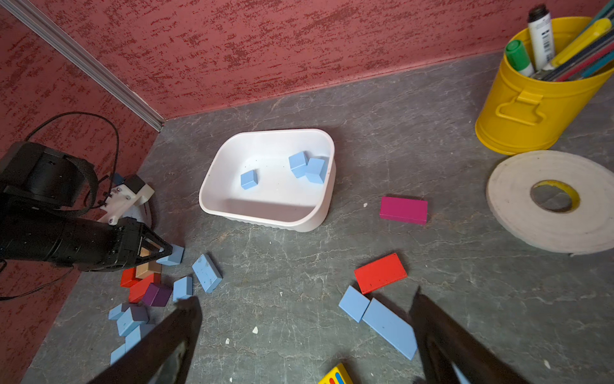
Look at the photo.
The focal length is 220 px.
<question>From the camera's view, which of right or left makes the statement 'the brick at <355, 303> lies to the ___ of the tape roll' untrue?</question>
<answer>right</answer>
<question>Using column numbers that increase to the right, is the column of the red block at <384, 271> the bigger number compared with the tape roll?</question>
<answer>no</answer>
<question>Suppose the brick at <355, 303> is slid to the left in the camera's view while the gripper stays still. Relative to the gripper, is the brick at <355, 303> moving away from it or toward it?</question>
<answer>toward it</answer>
